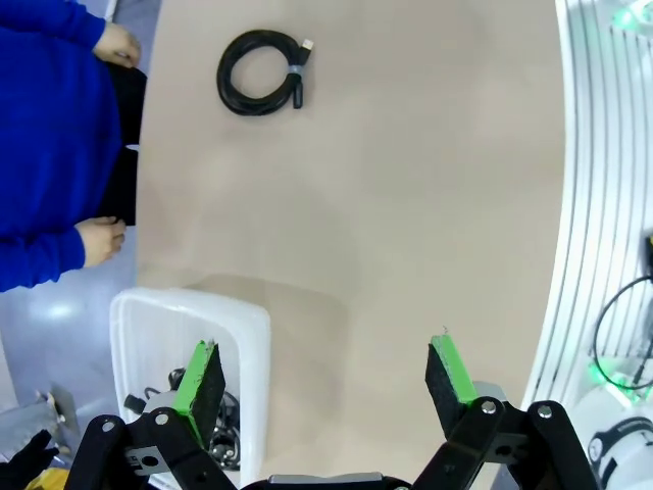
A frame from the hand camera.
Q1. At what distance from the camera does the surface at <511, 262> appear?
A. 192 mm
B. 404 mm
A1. B

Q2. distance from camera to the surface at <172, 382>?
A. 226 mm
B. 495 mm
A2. B

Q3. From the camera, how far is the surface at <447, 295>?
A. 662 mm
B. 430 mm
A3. B

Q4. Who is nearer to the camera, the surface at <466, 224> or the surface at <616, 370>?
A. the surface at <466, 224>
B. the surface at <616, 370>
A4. A

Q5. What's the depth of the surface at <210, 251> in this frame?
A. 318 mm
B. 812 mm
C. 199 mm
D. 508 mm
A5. D

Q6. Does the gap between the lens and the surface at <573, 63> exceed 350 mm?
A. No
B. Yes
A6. B

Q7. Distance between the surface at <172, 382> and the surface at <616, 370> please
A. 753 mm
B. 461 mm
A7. A

